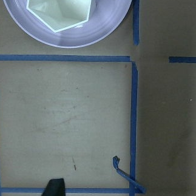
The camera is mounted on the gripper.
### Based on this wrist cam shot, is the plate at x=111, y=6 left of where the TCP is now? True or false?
true

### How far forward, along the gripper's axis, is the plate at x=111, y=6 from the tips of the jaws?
The plate at x=111, y=6: 293 mm.

